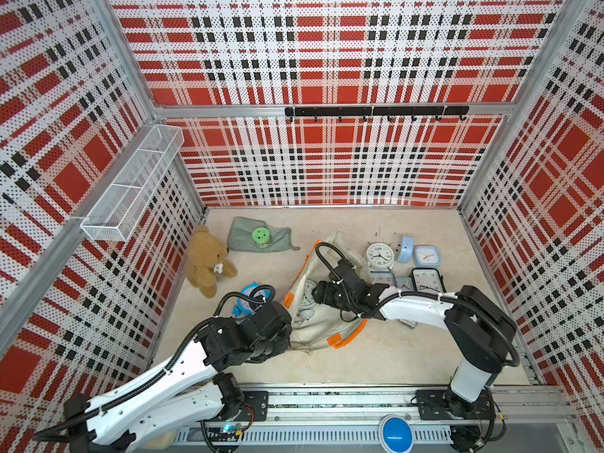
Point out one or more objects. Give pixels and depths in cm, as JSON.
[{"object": "black hook rail", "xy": [439, 111], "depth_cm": 89.5}]
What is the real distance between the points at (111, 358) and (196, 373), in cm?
46.7
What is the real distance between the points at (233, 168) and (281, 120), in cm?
29.1
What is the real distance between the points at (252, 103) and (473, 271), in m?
0.983
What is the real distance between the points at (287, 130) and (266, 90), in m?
0.151
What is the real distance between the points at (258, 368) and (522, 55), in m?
1.202
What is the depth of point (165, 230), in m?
1.011
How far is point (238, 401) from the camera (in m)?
0.662
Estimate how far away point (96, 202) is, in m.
0.654
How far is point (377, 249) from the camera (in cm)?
103.2
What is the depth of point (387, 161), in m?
1.112
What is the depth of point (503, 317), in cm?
49.2
